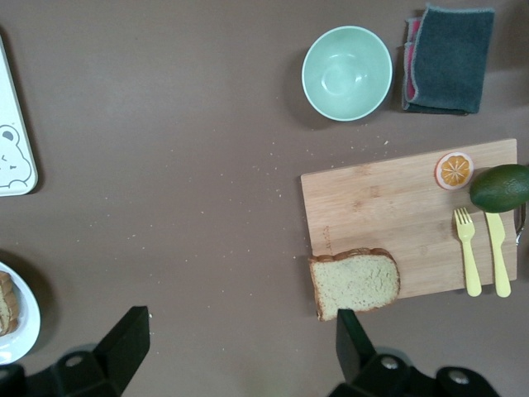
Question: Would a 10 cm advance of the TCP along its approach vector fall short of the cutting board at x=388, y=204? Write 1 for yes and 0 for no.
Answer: 1

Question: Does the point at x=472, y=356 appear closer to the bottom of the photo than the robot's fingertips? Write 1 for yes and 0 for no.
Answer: 1

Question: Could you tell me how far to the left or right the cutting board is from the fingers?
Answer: right by 20.7 cm

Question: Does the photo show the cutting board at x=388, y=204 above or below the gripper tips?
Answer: above

